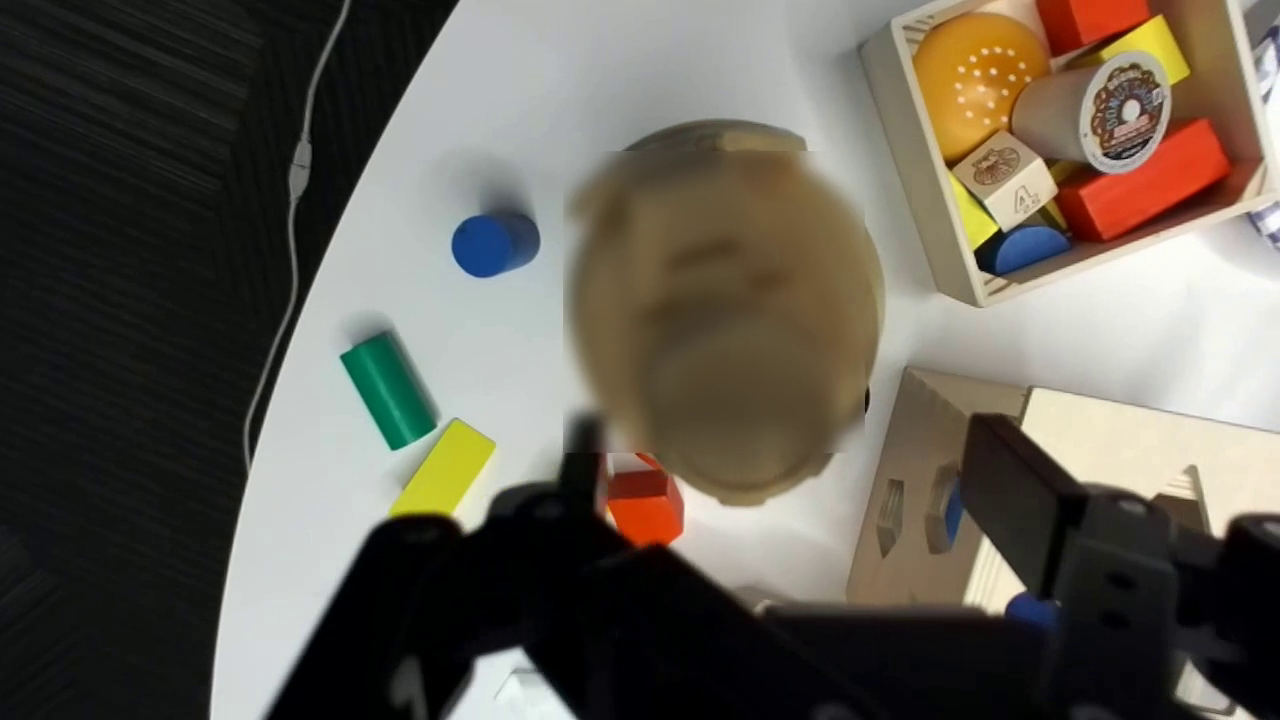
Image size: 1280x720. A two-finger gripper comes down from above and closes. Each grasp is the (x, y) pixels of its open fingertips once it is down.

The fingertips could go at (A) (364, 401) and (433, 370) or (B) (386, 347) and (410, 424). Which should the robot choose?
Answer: A

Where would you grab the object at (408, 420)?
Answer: [[375, 315], [440, 445]]

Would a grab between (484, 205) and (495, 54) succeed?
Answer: No

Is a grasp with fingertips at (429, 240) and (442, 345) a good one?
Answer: No

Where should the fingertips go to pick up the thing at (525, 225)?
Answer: [[488, 195], [511, 290]]

